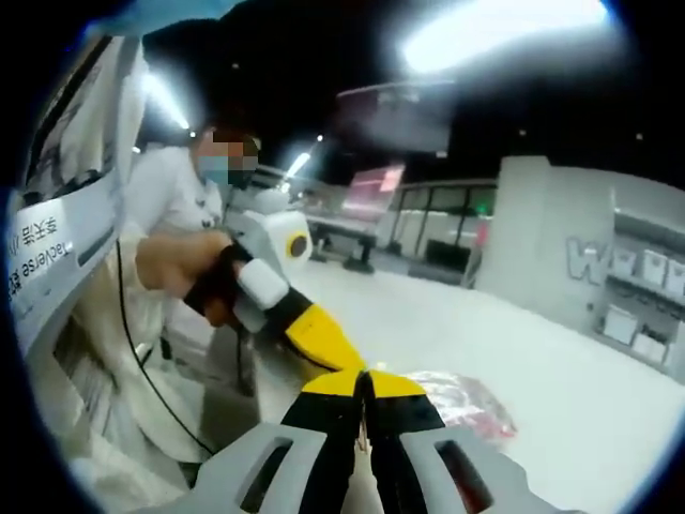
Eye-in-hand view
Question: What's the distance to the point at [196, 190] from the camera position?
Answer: 0.519 meters

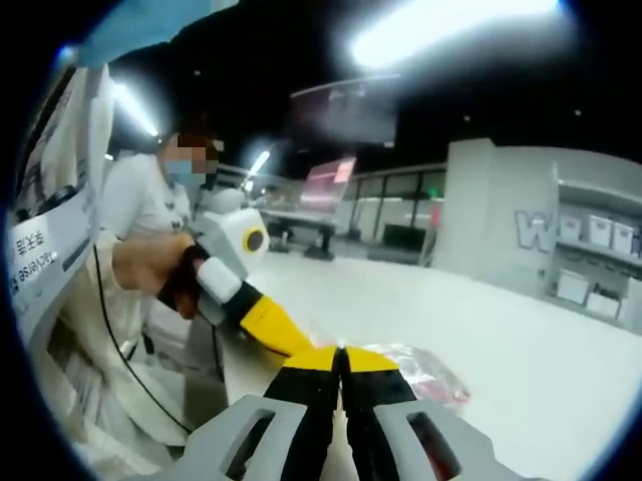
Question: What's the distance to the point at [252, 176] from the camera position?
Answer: 4.937 meters

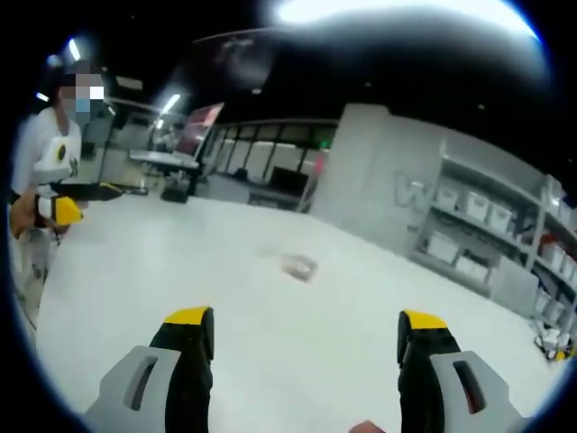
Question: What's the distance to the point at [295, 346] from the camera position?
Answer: 0.179 meters

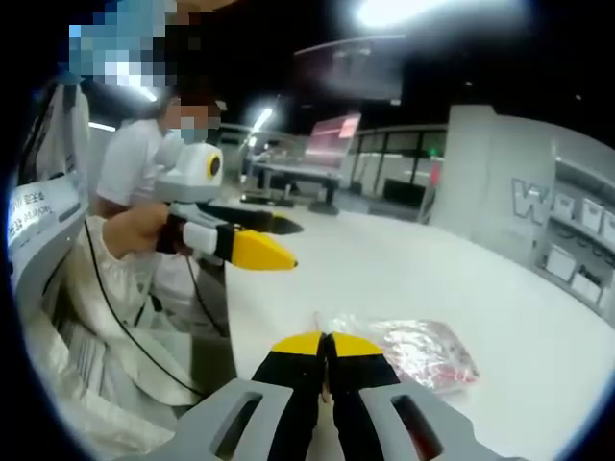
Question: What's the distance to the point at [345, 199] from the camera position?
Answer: 2.618 meters

